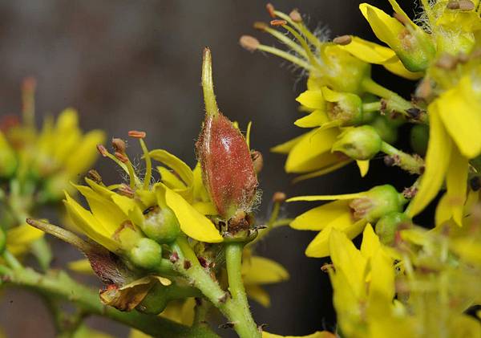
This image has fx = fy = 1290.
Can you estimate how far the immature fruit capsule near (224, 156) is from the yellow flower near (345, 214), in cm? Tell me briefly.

About 1.6 centimeters apart.

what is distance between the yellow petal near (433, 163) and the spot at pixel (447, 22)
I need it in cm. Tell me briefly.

Roughly 2.1 centimeters in a straight line.

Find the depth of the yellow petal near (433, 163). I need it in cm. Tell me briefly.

It's roughly 11.9 centimeters from the lens.

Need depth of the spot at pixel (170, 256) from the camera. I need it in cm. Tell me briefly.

It's 13.3 centimeters away.

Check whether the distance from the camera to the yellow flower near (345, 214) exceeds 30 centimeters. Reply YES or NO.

NO

